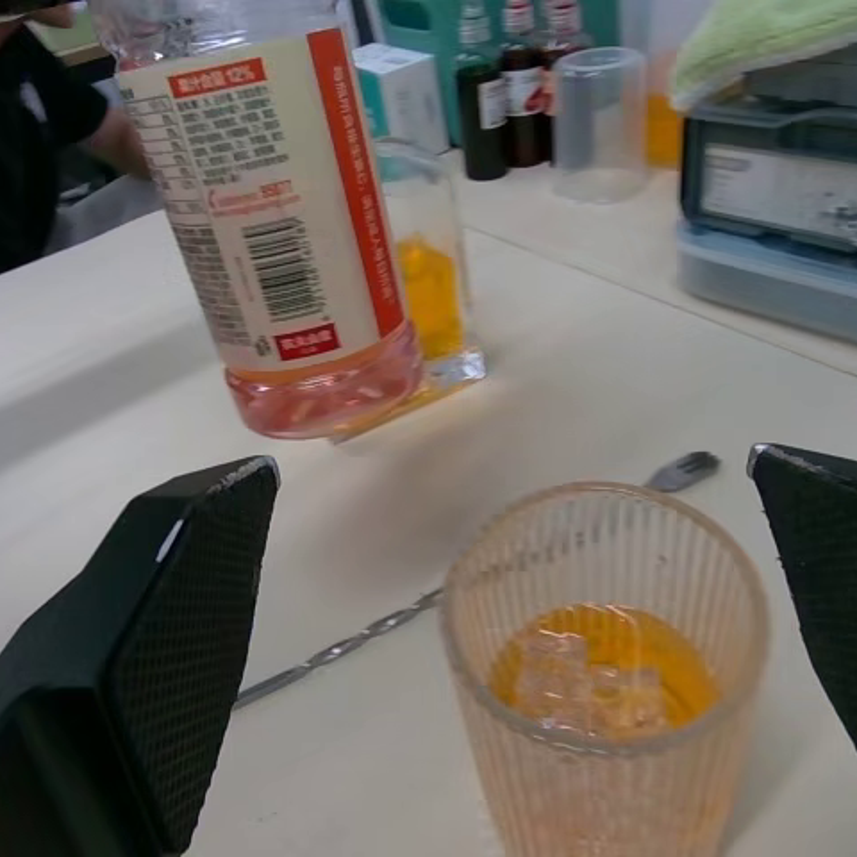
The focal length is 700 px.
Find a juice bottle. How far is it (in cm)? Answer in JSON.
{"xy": [275, 213], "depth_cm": 19.8}
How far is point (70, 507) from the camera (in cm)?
33.2
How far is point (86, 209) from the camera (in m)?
0.987
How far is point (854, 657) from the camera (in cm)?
7.8
